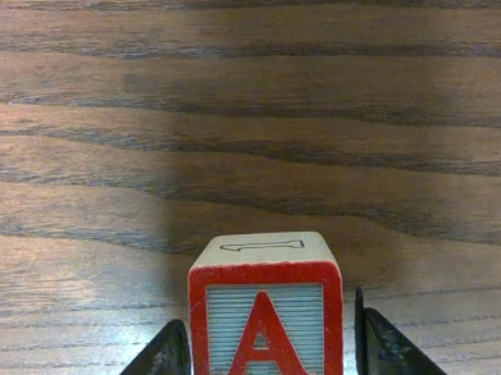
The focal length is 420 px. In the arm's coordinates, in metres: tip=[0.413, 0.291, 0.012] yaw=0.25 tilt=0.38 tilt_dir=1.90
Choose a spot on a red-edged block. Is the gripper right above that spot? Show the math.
Red-edged block: at (264, 275)
Going straight down, the gripper lands at: (261, 354)
Error right in the picture ≈ 0.000 m
Error up in the picture ≈ 0.022 m
Picture right, in the arm's axes = (cos(yaw), sin(yaw)) = (cos(0.25), sin(0.25)) = (0.969, 0.247)
Picture up, in the arm's axes = (-sin(yaw), cos(yaw)) = (-0.247, 0.969)
Move = error right × picture right + error up × picture up = 0.000 × (0.969, 0.247) + 0.022 × (-0.247, 0.969) = (-0.005, 0.021) m
Target = tip + move = (0.413, 0.291) + (-0.005, 0.021) = (0.408, 0.312) m
Length of the move = √((-0.005)² + 0.021²) = 0.022 m
Lined up (within 0.02 m)? 0.022 ≥ 0.02, so no
